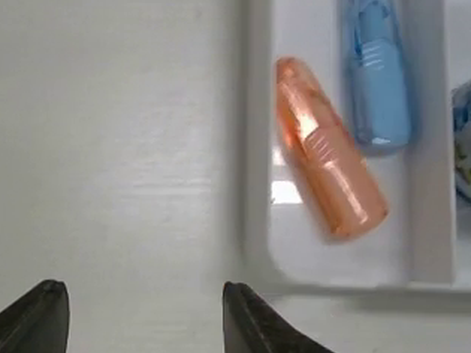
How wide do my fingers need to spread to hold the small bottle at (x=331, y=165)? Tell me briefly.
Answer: The span of the small bottle at (x=331, y=165) from edge to edge is 2.8 cm.
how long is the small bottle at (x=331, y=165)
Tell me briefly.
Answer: Measured end to end, the small bottle at (x=331, y=165) is approximately 7.8 cm.
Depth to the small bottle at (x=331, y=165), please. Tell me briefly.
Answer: Measured from the camera, the small bottle at (x=331, y=165) is 25.4 cm away.
